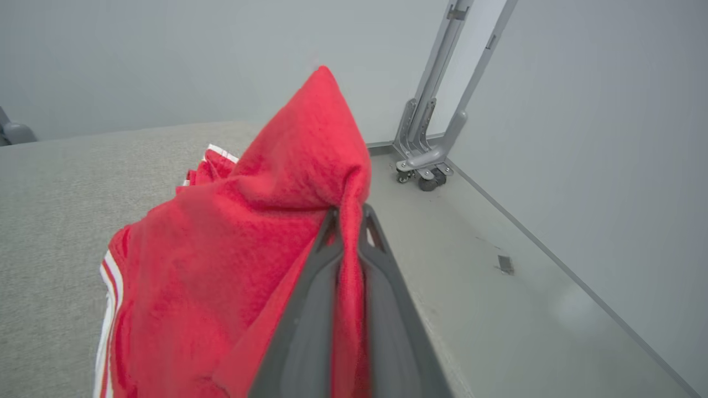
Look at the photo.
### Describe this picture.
A gripper pinches a red cloth with white striped edges above a grey surface.

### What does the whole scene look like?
A dark gripper holds up part of a red fabric item that lies on a grey, textured surface. Beyond it are plain pale walls or panels and a smooth floor. A metal frame on caster wheels stands in the background.

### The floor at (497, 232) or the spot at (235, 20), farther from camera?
The floor at (497, 232).

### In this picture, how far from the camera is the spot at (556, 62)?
Approx. 62.1 cm.

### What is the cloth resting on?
A grey surface

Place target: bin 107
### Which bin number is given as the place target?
Bin 107

